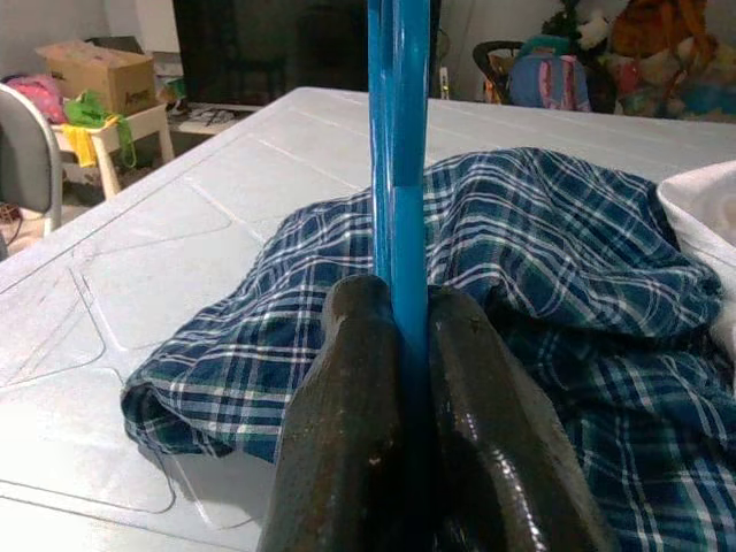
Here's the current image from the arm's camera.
The 3D distance between the spot at (217, 345) and the spot at (230, 222) comes to 21.6 cm.
From where the picture was taken, the spot at (633, 306) is about 15.7 cm away.
The estimated distance from the spot at (248, 334) to the spot at (633, 306) is 13.3 cm.
The distance between the lens and the spot at (248, 334) is 16.8 cm.
